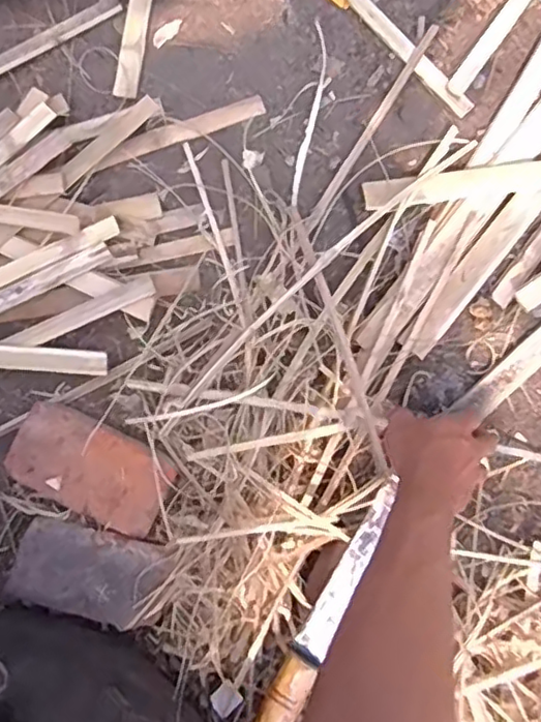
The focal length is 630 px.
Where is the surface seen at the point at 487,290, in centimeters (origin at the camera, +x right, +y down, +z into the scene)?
(25.0, -8.3, 71.5)

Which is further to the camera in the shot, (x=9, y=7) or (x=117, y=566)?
(x=9, y=7)

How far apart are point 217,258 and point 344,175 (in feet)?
0.595

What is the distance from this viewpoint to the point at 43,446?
69.0 cm

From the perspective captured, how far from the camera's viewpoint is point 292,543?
692mm

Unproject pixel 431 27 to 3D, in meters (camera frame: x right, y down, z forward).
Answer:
(0.197, -0.407, 0.721)

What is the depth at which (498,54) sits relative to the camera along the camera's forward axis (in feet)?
2.390

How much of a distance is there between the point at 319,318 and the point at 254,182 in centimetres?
18.2

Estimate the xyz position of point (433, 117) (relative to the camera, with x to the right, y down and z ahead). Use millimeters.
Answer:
(198, -296, 730)

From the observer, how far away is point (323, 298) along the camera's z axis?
2.332ft

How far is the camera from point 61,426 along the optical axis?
0.692 m

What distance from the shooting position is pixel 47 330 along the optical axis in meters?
0.702

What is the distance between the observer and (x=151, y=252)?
2.400 feet

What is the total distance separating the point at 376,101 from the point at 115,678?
0.667 meters

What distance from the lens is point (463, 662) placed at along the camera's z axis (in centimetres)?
67.7

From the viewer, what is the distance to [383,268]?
708mm

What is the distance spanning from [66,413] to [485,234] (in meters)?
0.511

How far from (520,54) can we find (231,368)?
520 millimetres

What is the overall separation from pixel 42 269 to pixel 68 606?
355 millimetres
